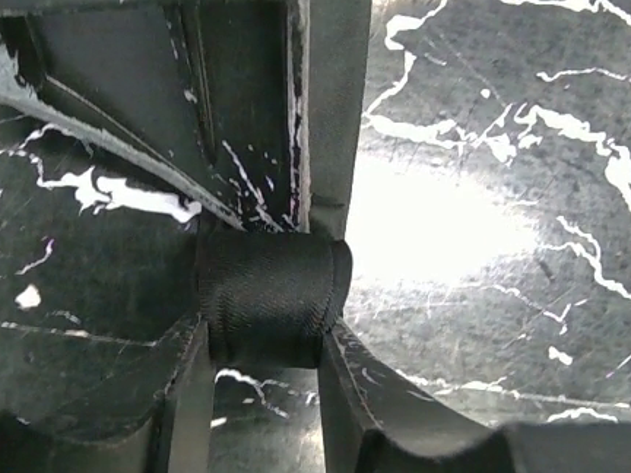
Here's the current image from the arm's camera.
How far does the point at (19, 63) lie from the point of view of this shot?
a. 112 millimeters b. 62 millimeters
a
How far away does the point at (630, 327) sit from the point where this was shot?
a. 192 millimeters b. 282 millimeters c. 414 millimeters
a
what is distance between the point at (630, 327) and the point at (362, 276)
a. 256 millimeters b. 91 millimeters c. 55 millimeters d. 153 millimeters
b
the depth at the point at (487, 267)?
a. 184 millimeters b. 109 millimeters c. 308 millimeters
a
